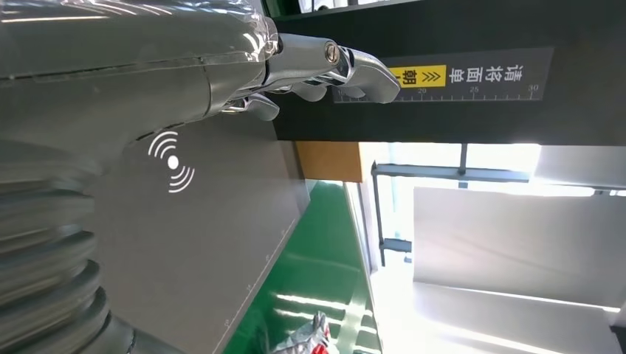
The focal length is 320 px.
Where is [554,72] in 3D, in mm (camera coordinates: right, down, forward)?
(211, -94, 276)

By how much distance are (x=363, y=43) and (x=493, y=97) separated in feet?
0.457

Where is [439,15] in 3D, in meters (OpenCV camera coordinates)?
(0.113, -0.149, 0.285)

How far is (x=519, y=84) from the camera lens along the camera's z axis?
0.292 metres

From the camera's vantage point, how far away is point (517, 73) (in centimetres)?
28.7

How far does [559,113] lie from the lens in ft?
0.959

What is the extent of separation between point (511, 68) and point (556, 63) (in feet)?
0.110

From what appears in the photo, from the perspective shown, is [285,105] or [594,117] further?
[285,105]

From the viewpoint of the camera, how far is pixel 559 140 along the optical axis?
306 mm

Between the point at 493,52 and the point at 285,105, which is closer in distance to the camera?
the point at 493,52

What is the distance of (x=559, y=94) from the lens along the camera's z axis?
284 mm

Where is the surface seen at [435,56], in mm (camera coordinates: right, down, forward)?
(117, -120, 307)

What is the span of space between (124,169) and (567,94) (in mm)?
374

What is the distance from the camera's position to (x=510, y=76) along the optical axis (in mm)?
291

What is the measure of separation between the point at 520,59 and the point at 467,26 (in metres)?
0.056

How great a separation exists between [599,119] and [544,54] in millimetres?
79

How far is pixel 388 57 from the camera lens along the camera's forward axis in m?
0.325

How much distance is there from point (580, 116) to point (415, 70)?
15.4cm

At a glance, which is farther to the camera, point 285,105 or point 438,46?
point 285,105

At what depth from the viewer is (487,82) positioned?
0.989ft

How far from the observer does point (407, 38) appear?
0.307 metres
